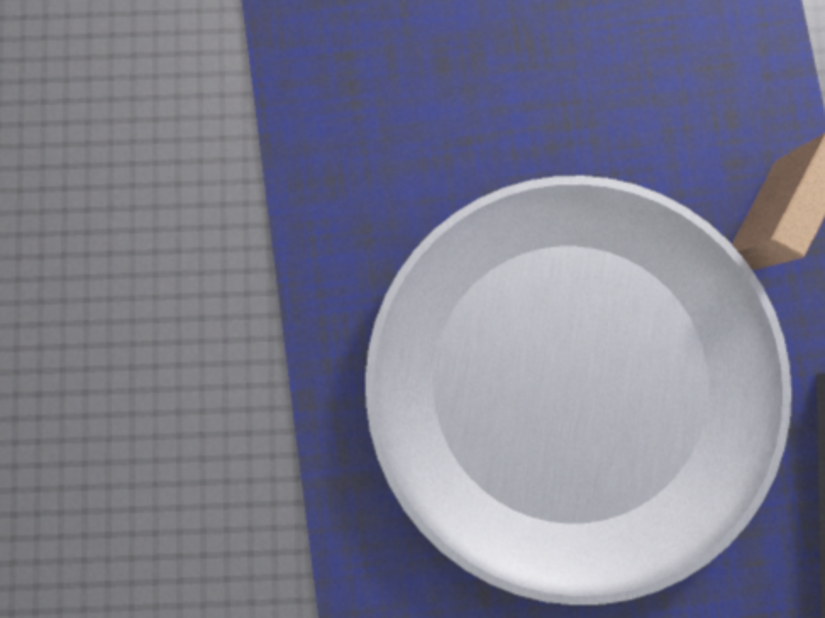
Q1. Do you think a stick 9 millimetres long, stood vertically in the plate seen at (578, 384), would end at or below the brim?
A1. yes

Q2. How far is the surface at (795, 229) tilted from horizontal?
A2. 0 degrees

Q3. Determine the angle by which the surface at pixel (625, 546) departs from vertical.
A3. 63 degrees

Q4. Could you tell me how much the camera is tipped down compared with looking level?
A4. 85 degrees

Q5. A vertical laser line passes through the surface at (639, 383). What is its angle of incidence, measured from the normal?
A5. 0 degrees

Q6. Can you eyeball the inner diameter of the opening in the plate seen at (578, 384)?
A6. 185 millimetres

